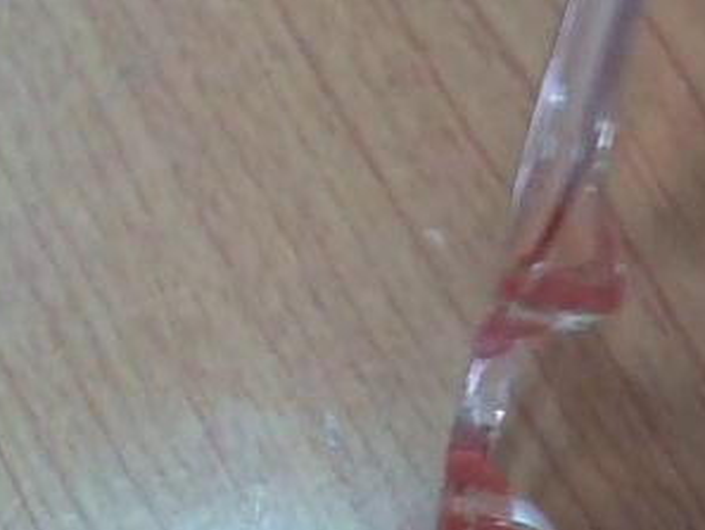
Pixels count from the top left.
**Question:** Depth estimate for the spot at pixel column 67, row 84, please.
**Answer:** ~12.2 cm

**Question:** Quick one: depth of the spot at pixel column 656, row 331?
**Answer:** ~9.8 cm

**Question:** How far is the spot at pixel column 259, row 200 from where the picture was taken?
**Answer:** ~11.3 cm

